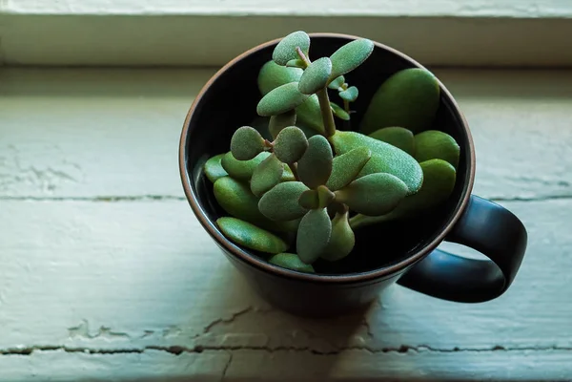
The breadth of the succulent plant at pixel 327,162 is about 75 millimetres.
The mug handle at pixel 473,272 and the mug rim at pixel 316,276 sit about 72 millimetres from each other.
From the viewpoint of this photo, the mug handle is 319 millimetres away.
